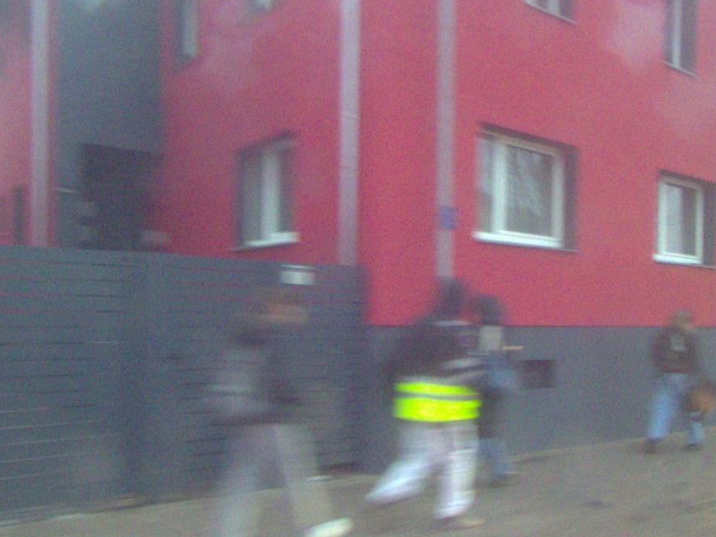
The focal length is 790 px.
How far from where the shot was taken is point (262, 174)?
1011 centimetres

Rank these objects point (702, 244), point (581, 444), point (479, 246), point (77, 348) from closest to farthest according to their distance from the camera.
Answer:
point (77, 348) < point (479, 246) < point (581, 444) < point (702, 244)

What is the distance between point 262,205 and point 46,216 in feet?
11.1

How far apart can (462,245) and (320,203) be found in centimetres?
152

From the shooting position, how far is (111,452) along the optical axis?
5.74 metres

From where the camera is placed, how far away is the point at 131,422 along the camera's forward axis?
19.3ft

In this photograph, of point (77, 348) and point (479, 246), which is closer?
point (77, 348)

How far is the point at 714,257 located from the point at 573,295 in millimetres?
3697

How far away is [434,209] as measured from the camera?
25.5 ft

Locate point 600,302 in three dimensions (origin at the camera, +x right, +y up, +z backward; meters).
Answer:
(2.96, -0.40, -9.67)

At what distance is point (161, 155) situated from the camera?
39.5 ft

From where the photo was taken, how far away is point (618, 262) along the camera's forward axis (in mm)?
9940

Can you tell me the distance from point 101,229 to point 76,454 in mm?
7092

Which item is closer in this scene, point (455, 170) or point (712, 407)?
point (455, 170)

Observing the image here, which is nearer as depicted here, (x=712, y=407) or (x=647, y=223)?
(x=712, y=407)

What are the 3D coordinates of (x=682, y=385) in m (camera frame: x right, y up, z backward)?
(3.80, -1.32, -9.21)

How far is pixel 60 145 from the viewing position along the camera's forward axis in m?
10.9

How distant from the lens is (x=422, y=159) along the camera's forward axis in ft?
25.5

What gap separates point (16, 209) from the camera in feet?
43.5

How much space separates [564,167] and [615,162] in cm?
80

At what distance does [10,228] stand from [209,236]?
4.80 metres

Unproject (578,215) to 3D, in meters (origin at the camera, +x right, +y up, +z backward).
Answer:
(2.61, 0.59, -9.45)

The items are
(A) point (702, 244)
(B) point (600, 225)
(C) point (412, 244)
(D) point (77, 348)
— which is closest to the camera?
(D) point (77, 348)
